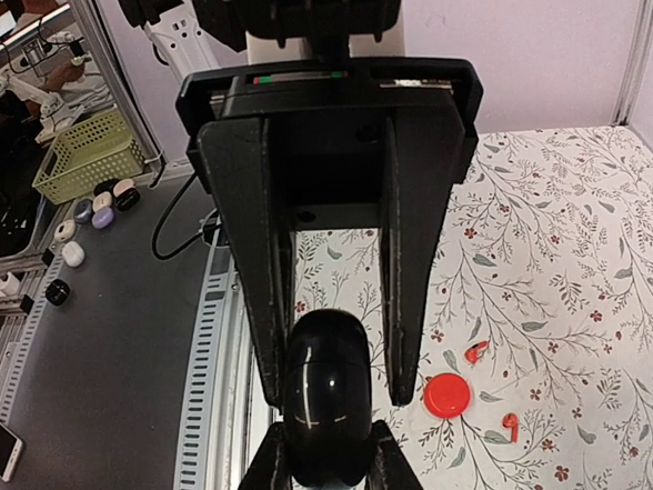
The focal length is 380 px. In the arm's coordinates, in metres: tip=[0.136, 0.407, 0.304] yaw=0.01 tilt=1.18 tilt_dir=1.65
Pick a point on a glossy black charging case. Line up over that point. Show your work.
Glossy black charging case: at (324, 395)
Spot straight below the gripper: (328, 436)
Gap right in the image: about 0.003 m
Gap up in the image: about 0.005 m
Image right, in the arm's axes = (cos(yaw), sin(yaw)) = (cos(0.01), sin(0.01)) = (1.000, 0.010)
Image up, in the arm's axes = (-sin(yaw), cos(yaw)) = (-0.010, 1.000)
Move = gap right * image right + gap up * image up = 0.003 * (1.000, 0.010) + 0.005 * (-0.010, 1.000) = (0.003, 0.005) m
Target = tip + move = (0.136, 0.407) + (0.003, 0.005) = (0.139, 0.412) m
Distance to move = sqrt(0.003^2 + 0.005^2) = 0.006 m
Lined up before moving (within 0.02 m)? 0.006 < 0.02, so yes
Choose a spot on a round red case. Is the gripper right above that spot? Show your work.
Round red case: at (446, 396)
Spot straight below the gripper: (328, 436)
Gap right in the image: about 0.078 m
Gap up in the image: about 0.093 m
Image right, in the arm's axes = (cos(yaw), sin(yaw)) = (cos(0.01), sin(0.01)) = (1.000, 0.010)
Image up, in the arm's axes = (-sin(yaw), cos(yaw)) = (-0.010, 1.000)
Move = gap right * image right + gap up * image up = 0.078 * (1.000, 0.010) + 0.093 * (-0.010, 1.000) = (0.077, 0.094) m
Target = tip + move = (0.136, 0.407) + (0.077, 0.094) = (0.213, 0.501) m
Distance to move = sqrt(0.077^2 + 0.094^2) = 0.122 m
Lined up (within 0.02 m)? 0.122 >= 0.02, so no
